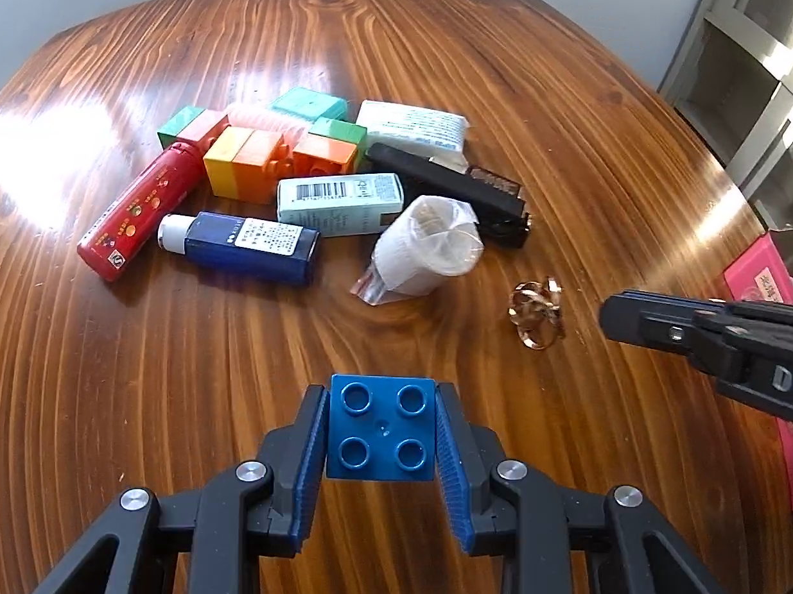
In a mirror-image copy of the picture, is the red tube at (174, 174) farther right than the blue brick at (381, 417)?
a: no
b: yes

b

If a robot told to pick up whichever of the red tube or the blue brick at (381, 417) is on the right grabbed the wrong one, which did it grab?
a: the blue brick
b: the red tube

b

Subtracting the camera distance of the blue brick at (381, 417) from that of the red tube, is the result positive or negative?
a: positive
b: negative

a

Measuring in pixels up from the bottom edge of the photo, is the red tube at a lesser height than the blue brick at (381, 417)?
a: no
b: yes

a

